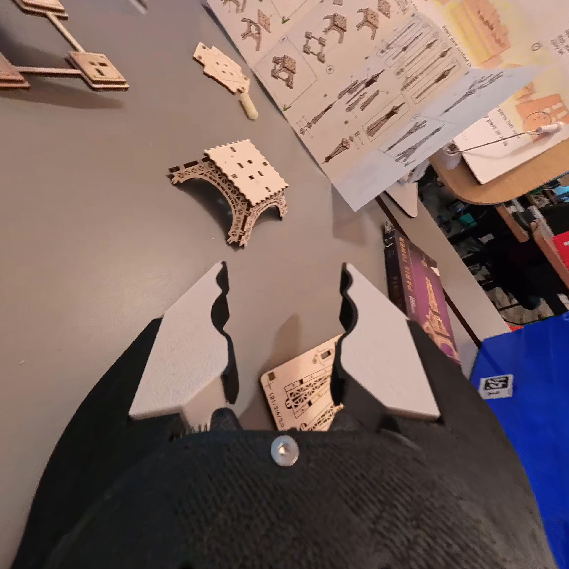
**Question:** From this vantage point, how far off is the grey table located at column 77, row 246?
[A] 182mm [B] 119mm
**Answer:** B

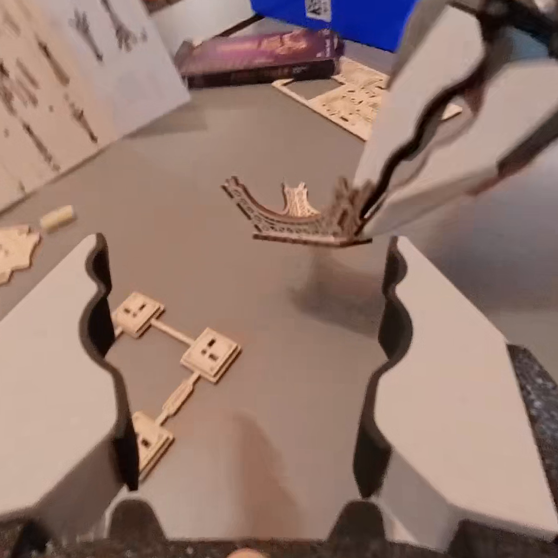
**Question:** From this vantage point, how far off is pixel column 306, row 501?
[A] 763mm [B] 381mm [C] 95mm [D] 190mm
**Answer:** D

